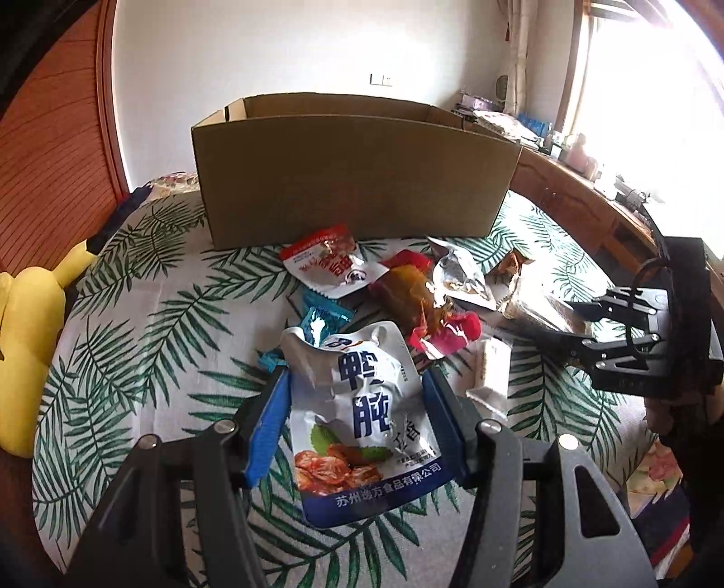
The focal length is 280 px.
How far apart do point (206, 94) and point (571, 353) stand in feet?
6.902

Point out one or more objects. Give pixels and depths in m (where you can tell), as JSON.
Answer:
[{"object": "palm-leaf tablecloth", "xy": [150, 343], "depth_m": 0.162}, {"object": "open cardboard box", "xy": [353, 181], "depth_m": 0.220}, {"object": "yellow plush", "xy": [26, 326]}, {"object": "teal packet", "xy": [324, 317], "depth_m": 0.176}, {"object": "red-white pouch", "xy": [330, 262], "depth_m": 0.222}]

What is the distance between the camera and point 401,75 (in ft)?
4.890

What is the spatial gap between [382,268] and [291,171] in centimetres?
10.8

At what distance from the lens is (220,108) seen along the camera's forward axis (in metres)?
1.350

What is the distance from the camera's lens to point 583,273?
289mm

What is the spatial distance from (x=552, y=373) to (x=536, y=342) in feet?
0.100

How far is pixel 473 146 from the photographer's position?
21.0cm

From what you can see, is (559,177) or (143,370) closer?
(143,370)

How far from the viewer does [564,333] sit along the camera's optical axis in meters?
0.170

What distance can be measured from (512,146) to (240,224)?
271 mm

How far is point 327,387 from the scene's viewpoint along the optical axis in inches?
4.24

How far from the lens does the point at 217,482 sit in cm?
5.2

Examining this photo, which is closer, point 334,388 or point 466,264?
point 334,388

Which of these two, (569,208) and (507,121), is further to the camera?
(507,121)

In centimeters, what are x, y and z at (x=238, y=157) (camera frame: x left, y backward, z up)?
(9.3, -17.9, 11.0)

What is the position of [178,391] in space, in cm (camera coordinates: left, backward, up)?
(11.5, -14.3, -5.8)

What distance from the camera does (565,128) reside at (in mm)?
1177
